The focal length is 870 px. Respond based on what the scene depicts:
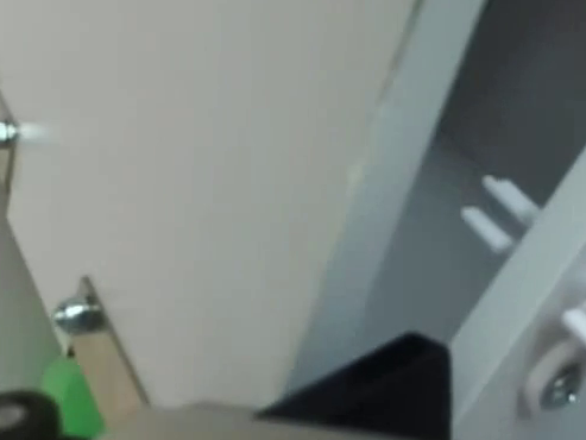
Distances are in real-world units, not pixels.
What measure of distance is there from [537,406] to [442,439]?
2.0cm

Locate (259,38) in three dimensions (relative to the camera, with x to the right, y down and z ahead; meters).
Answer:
(-0.005, -0.028, 0.135)

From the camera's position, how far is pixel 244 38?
138 mm

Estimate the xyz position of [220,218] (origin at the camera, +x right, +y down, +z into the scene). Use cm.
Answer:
(-1.1, 0.0, 14.7)

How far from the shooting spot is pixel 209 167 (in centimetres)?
14.9

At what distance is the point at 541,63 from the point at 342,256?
355mm

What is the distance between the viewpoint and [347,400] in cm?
11.3

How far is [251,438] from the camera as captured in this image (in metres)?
0.10

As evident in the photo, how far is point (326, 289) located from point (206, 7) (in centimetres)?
5.4

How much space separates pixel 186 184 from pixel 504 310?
5.9 cm

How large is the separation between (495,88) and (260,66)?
1.156 feet

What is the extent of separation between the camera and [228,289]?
145 millimetres

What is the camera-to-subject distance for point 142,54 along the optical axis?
169 mm

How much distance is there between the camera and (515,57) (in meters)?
0.46

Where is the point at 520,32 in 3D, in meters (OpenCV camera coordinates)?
(0.122, -0.102, 0.456)

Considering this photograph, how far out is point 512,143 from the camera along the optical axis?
0.45 meters

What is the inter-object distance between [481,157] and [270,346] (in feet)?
1.15

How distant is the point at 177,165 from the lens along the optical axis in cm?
15.8
